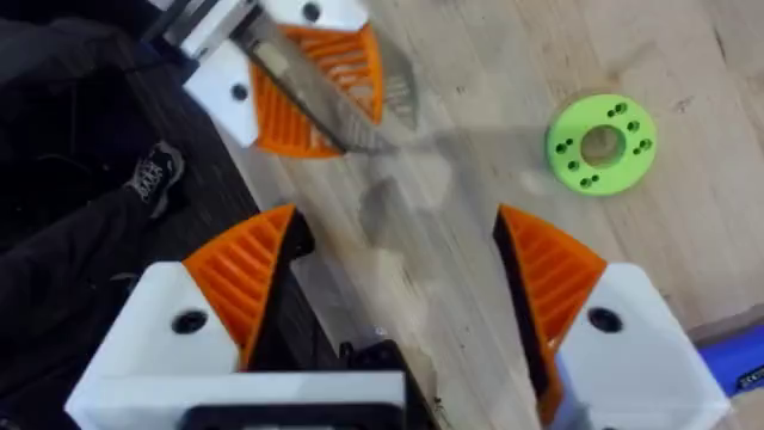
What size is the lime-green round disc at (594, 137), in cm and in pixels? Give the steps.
Physical size: about 8.7 cm
Endpoints: (567, 110), (637, 180)
Apparent size = sqrt((637 - 567)^2 + (180 - 110)^2) = 99 px
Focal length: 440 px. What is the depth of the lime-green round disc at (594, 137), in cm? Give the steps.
Distance = focal length * physical size / apparent size = 440 * 8.7 / 99 = 38.7 cm
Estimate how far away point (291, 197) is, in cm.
46.1
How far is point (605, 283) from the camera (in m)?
0.13
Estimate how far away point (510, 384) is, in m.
0.46
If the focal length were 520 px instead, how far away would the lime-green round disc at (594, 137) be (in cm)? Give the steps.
Distance = focal length * physical size / apparent size = 520 * 8.7 / 99 = 45.7 cm
